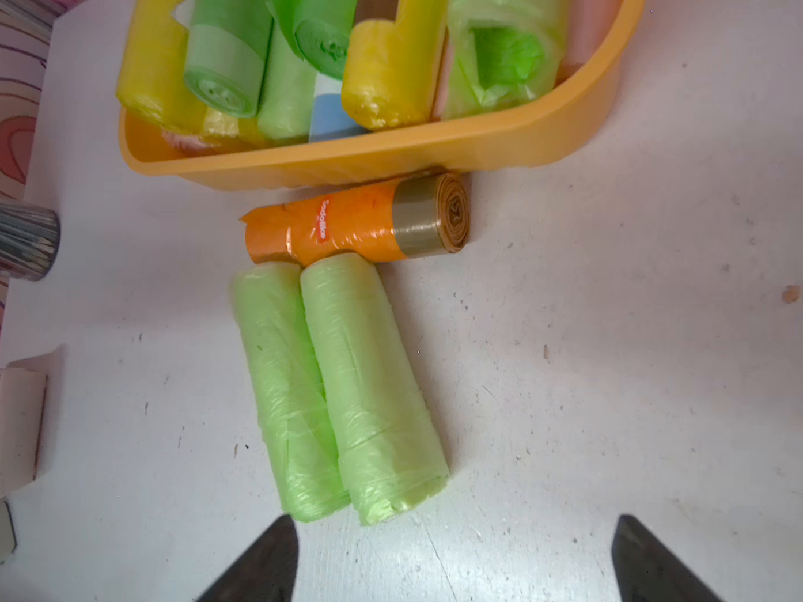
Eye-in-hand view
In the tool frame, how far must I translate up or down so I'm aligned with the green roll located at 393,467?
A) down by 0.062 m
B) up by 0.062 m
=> A
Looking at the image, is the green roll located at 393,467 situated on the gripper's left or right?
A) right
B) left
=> B
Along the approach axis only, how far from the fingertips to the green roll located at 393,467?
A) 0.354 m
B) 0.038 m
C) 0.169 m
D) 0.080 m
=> D
